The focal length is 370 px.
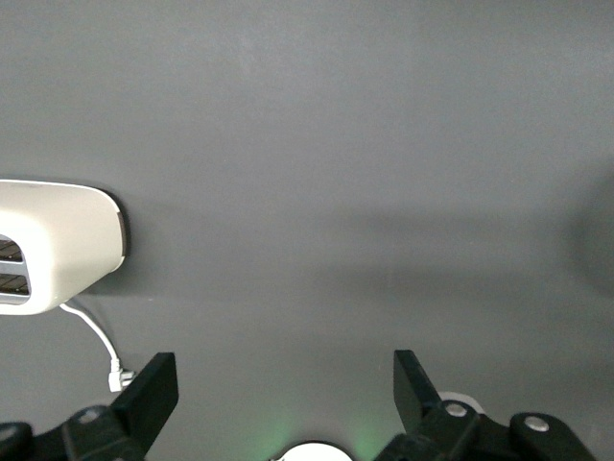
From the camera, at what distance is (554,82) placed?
18.10 inches

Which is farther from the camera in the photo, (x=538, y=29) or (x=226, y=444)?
(x=226, y=444)

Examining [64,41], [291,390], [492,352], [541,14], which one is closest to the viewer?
[541,14]

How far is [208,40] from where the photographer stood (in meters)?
0.477

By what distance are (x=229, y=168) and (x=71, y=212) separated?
207mm

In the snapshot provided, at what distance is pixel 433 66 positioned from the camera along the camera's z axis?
46.5cm

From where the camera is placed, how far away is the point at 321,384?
0.625 m

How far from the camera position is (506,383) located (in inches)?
23.47

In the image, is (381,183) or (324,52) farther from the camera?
(381,183)

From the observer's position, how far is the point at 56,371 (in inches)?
26.08

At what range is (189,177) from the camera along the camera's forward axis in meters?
0.535

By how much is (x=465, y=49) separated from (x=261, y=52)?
0.840 ft

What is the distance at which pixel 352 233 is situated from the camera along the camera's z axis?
54.1 cm

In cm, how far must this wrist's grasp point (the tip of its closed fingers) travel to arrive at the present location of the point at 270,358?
47.9

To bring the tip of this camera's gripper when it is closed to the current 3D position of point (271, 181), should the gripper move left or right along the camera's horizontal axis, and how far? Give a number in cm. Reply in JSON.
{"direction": "left", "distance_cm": 4.5}

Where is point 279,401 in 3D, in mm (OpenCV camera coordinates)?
(-53, 290, 644)

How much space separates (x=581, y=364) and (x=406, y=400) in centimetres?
60.6

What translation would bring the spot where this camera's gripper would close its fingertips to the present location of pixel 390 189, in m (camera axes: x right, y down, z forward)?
(0.123, -0.125, 0.352)

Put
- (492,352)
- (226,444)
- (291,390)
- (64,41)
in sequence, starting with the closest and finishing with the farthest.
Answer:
1. (64,41)
2. (492,352)
3. (291,390)
4. (226,444)

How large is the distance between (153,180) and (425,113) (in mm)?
391

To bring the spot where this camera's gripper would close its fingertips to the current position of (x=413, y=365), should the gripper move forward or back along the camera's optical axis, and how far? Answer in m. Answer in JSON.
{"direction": "back", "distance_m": 0.031}

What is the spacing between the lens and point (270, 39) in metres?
0.471

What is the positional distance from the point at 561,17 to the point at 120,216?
0.635m

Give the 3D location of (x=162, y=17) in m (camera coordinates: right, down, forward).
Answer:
(-0.189, -0.278, 0.473)

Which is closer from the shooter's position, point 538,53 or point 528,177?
point 538,53

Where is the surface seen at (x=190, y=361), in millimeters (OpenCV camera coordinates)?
(-204, 217, 633)

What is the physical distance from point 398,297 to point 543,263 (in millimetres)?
211
